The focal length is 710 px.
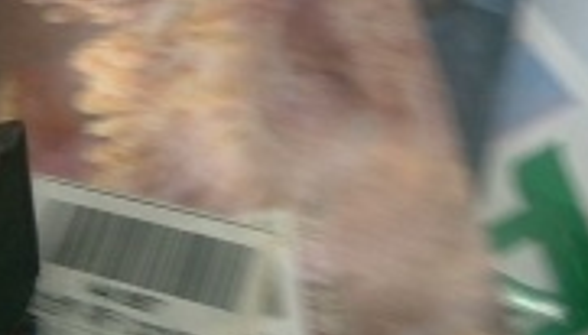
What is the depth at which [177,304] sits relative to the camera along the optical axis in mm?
101

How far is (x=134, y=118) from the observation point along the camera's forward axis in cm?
10.1

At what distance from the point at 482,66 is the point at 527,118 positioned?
12 mm

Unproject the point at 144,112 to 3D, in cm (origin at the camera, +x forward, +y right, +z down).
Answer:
(10.1, -2.2, -0.8)

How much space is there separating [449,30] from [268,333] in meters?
0.059

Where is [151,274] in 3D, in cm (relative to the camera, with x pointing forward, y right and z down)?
(9.1, -1.8, 1.4)

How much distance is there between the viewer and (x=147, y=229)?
0.306ft

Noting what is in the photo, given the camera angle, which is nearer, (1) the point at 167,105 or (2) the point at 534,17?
(1) the point at 167,105

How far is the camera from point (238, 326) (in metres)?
0.102

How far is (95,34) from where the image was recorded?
0.111 metres

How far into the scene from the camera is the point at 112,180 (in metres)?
0.097

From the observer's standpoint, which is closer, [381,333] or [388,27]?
[381,333]

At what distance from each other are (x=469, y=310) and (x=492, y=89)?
36 mm

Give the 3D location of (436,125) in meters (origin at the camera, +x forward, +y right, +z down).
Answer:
(0.113, 0.022, -0.007)

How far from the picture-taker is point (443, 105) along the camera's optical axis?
11.4cm

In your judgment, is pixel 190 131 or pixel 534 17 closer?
pixel 190 131

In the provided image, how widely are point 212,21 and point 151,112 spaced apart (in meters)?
0.019

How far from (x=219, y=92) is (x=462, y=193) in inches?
1.56

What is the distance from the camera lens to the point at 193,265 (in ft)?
0.317

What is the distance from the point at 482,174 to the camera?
0.110 m
